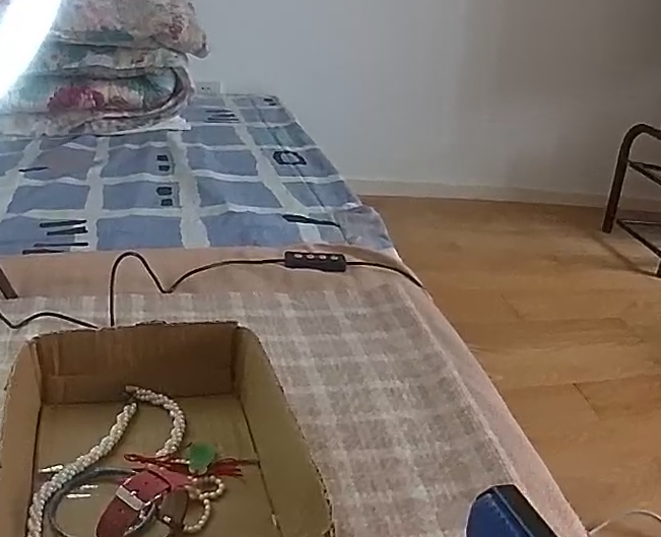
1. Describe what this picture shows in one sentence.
An open cardboard box holding a pale beaded necklace, a red strap and other small accessories sits on a checked cloth, with a blue patterned bed cover, folded floral bedding and a wooden floor beyond it.
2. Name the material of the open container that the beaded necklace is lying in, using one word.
Cardboard
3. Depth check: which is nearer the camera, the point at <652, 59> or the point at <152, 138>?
The point at <152, 138>, by the look of it.
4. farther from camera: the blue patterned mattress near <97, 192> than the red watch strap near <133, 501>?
Yep
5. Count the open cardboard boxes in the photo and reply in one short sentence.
There is one open cardboard box.
